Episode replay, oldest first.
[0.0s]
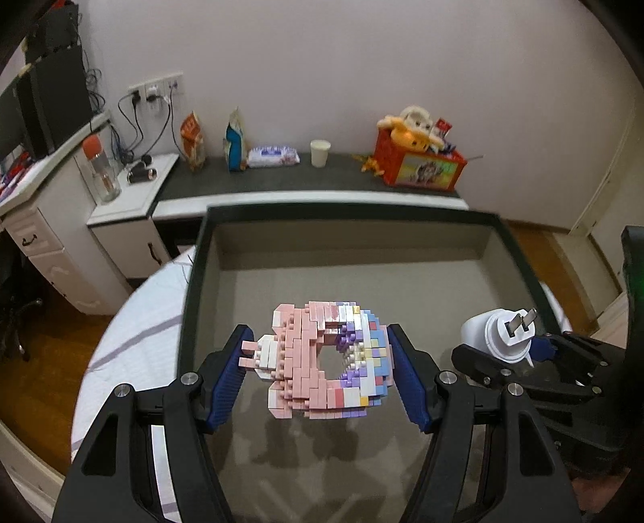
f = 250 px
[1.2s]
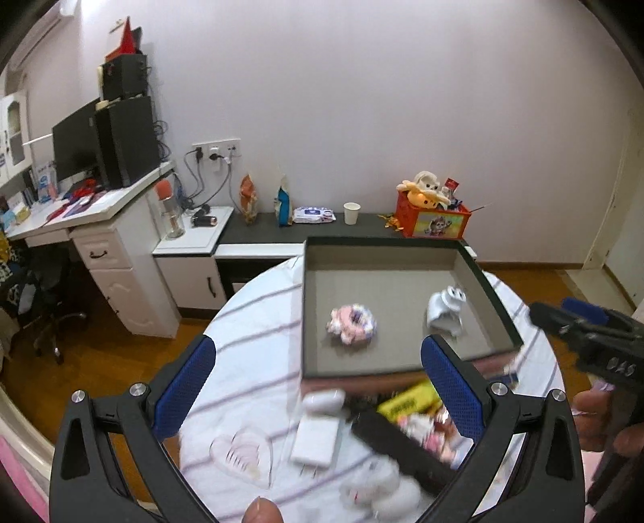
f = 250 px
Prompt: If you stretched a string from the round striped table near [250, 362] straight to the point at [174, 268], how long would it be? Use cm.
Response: 88.3

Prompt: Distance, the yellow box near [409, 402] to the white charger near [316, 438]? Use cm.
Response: 10.2

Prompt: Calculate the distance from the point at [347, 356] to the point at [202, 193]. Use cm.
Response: 117.2

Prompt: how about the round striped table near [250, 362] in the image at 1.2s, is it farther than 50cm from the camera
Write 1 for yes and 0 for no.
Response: 0

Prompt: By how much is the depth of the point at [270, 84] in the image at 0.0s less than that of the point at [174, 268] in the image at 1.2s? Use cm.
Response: 23.8

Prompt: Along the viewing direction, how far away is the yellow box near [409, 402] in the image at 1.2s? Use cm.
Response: 21.9

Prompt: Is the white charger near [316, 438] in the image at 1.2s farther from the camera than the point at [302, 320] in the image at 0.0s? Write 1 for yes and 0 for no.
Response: 1

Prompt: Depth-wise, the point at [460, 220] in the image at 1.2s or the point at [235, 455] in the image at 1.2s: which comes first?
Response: point at [235, 455] in the image at 1.2s

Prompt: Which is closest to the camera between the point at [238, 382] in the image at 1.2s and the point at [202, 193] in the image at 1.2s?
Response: point at [238, 382] in the image at 1.2s

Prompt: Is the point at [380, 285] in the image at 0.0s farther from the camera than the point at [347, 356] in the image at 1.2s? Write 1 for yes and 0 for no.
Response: 0

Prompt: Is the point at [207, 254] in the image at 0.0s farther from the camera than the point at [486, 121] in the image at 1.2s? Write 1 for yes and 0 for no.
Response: 0

